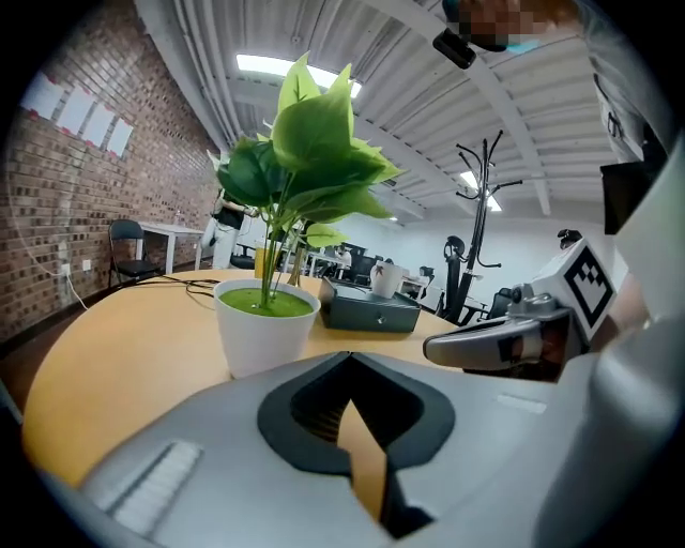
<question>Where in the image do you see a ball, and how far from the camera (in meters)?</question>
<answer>Ball not visible</answer>
<question>distance from camera to the white pot seen at [261, 332] (meters)?</question>
<answer>About 0.11 m</answer>
